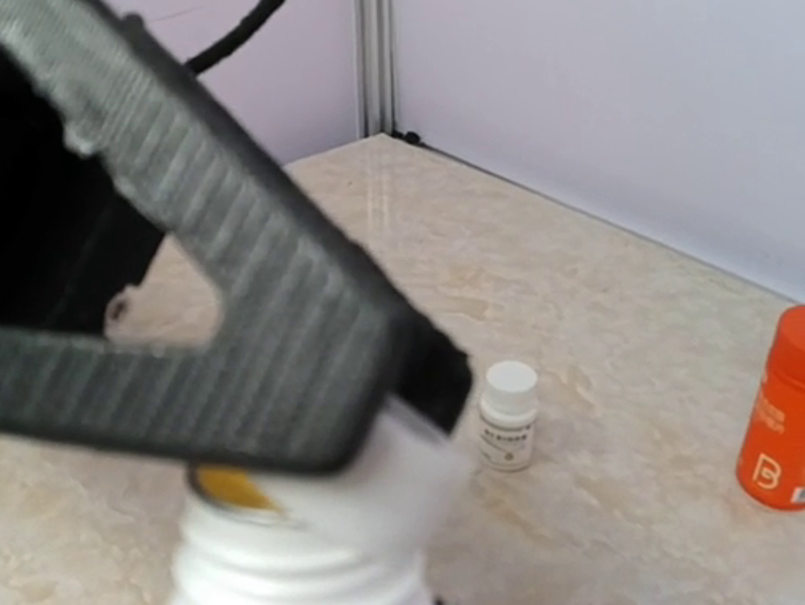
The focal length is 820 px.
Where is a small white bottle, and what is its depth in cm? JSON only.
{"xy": [509, 406], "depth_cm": 44.2}
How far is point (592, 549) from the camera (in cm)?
40.2
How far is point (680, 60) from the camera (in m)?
0.645
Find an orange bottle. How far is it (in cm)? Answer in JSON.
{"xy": [775, 450], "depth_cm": 39.4}
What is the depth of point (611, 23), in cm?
69.3
